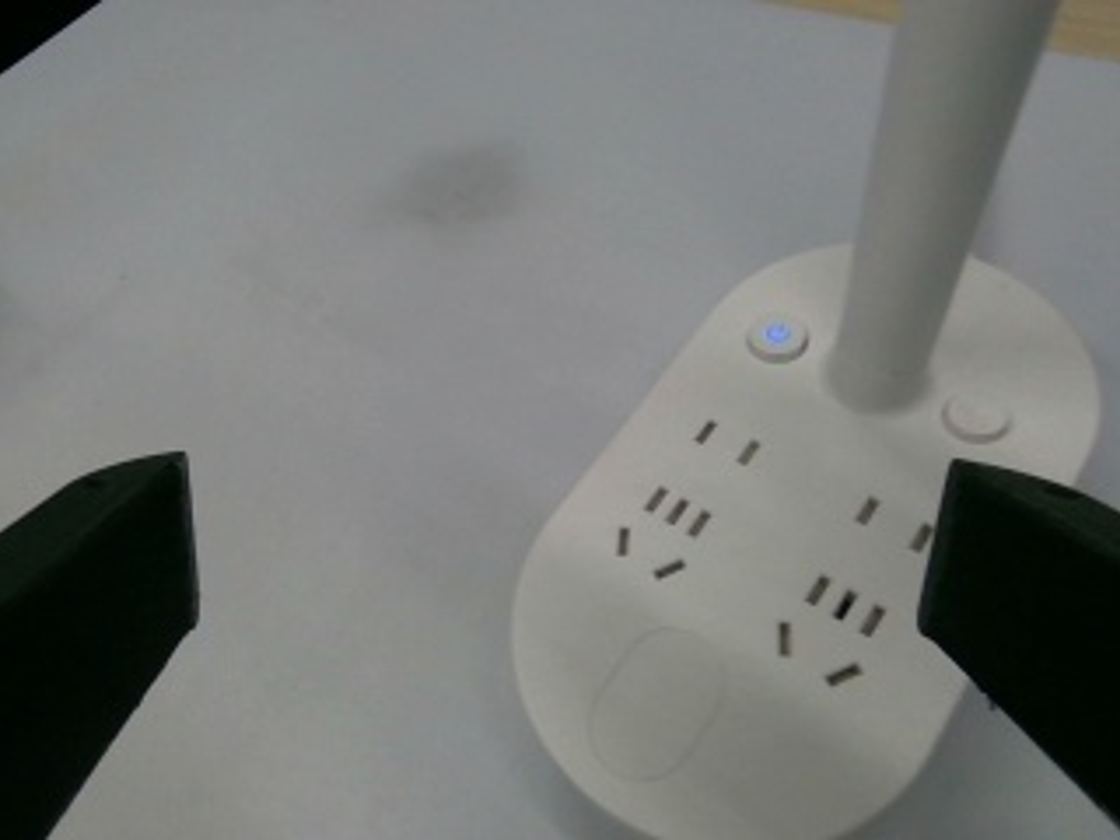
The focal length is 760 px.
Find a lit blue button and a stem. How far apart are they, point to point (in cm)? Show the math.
Lit blue button: pixel (778, 334), depth: about 21.1 cm
Stem: pixel (939, 194), depth: about 13.6 cm
Offset across the image: about 1.7 cm
Depth offset = 21.1 - 13.6 = 7.5 cm
Distance = sqrt(offset across the image^2 + depth offset^2) = sqrt(1.7^2 + 7.5^2) = 7.7 cm
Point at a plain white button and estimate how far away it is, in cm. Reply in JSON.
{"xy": [981, 418], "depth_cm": 18.2}
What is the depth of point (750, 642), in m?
0.171
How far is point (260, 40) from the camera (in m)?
0.457
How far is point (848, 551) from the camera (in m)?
0.176
